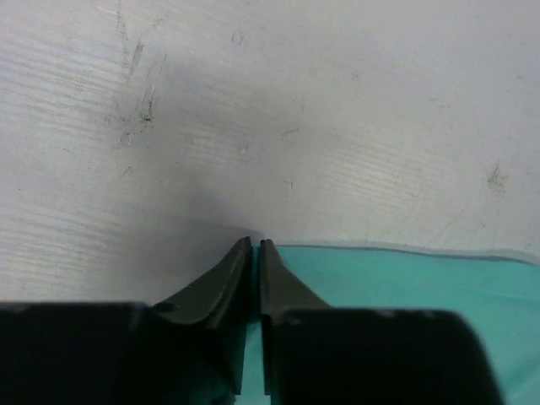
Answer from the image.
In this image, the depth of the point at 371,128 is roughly 15.8 cm.
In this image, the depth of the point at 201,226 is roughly 14.3 cm.
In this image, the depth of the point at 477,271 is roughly 19.7 cm.
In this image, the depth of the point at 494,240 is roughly 20.0 cm.
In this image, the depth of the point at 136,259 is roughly 13.8 cm.
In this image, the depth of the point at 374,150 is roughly 16.1 cm.
